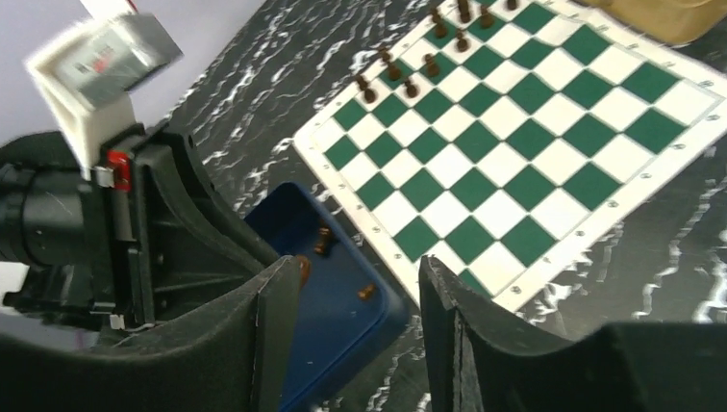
Where along the depth axis is the spot at [217, 386], counting from the camera?
[A] 7.2cm
[B] 13.1cm
-> A
What's the range from the camera to the spot at [454, 284]?
[A] 3.3cm
[B] 11.0cm
[C] 6.0cm
-> B
distance camera the spot at [189, 166]
[A] 24.3cm
[B] 15.3cm
[C] 9.7cm
[D] 6.1cm
-> A
Judging from the image, how far is the spot at [454, 284] from the spot at [189, 166]?
[A] 18.7cm
[B] 144.5cm
[C] 73.1cm
[D] 36.9cm
-> A
How far is the spot at [181, 191] to the spot at [411, 174]?
[A] 26.7cm
[B] 13.9cm
[C] 7.2cm
-> A
Measure the spot at [465, 301] to the spot at [217, 386], straight line.
[A] 5.5cm
[B] 11.0cm
[C] 43.8cm
[D] 22.0cm
-> A
Given the spot at [411, 174] and the spot at [181, 191], return the one farther from the camera.
[A] the spot at [411, 174]
[B] the spot at [181, 191]
-> A
Give me the depth of the spot at [363, 222].
[A] 163.6cm
[B] 314.9cm
[C] 85.0cm
[D] 44.2cm
-> D
